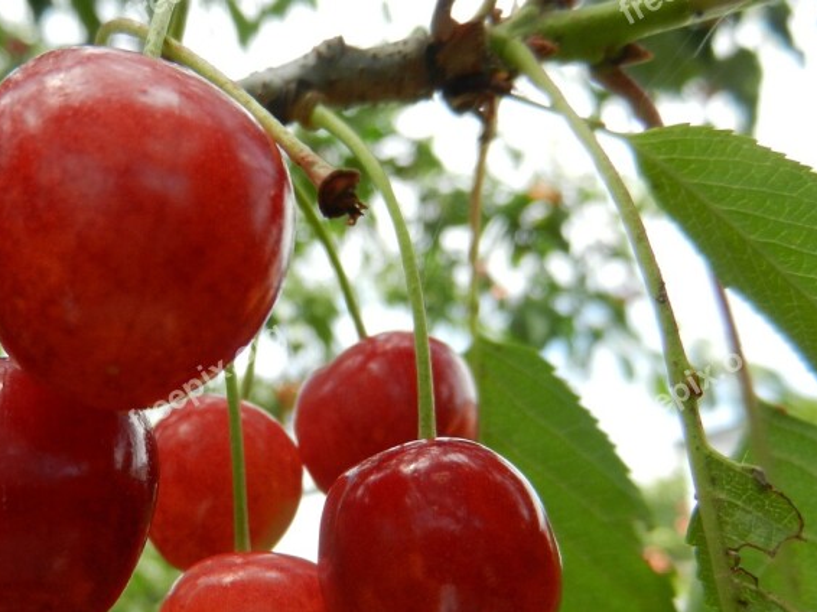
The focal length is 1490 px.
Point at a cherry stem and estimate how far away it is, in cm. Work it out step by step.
Pixel: (404, 259)
Edge pixels: (332, 111), (433, 438)
Size in pixels = √((433 − 332)² + (438 − 111)²) = 342 px
True size ≈ 2.8 cm
Depth = focal length × true size ÷ size in pixels = 1490 × 2.8 ÷ 342 = 12.2 cm
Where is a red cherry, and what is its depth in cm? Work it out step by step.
Pixel: (121, 224)
Edge pixels: (58, 51), (179, 386)
Size in pixels = √((179 − 58)² + (386 − 51)²) = 356 px
True size ≈ 2.4 cm
Depth = focal length × true size ÷ size in pixels = 1490 × 2.4 ÷ 356 = 10.0 cm
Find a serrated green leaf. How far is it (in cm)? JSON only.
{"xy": [596, 605], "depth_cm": 15.7}
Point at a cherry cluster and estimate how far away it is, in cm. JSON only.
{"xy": [90, 481], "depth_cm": 11.4}
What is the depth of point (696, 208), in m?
0.132
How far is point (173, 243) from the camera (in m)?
0.100
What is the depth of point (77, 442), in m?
0.113
